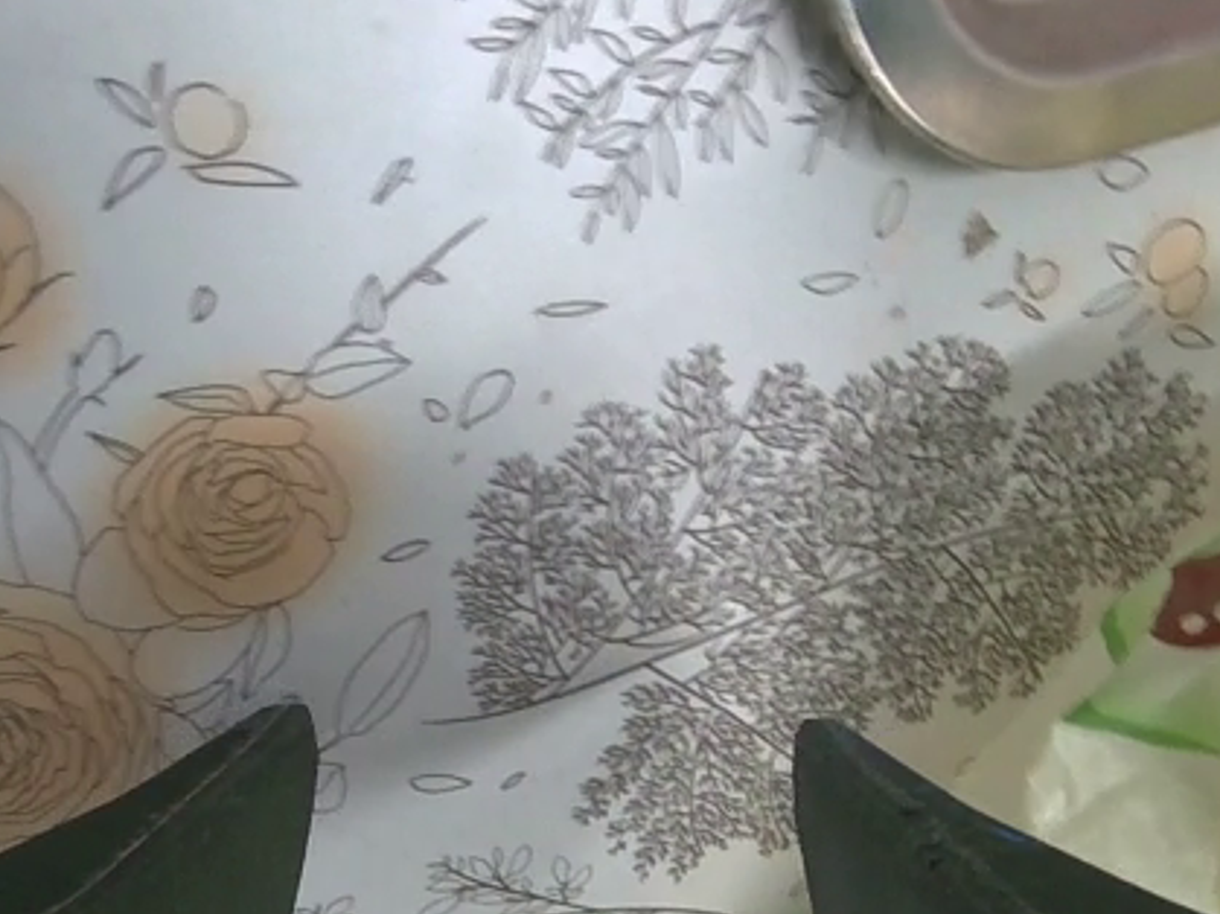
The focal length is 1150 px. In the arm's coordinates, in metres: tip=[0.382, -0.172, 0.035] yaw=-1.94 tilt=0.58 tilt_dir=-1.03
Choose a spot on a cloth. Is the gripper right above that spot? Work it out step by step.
Cloth: pixel (423, 315)
Going straight down, the gripper lands at: (511, 688)
Offset right in the image ≈ -0.011 m
Offset up in the image ≈ 0.053 m
Image right, in the arm's axes = (cos(yaw), sin(yaw)) = (cos(-1.94), sin(-1.94)) = (-0.361, -0.933)
Image up, in the arm's axes = (-sin(yaw), cos(yaw)) = (0.933, -0.361)
Move = offset right * image right + offset up * image up = -0.011 * (-0.361, -0.933) + 0.053 * (0.933, -0.361) = (0.053, -0.009) m
Target = tip + move = (0.382, -0.172) + (0.053, -0.009) = (0.435, -0.181) m
Length of the move = sqrt(0.053^2 + (-0.009)^2) = 0.054 m
Lined up (within 0.02 m)? 0.054 >= 0.02, so no
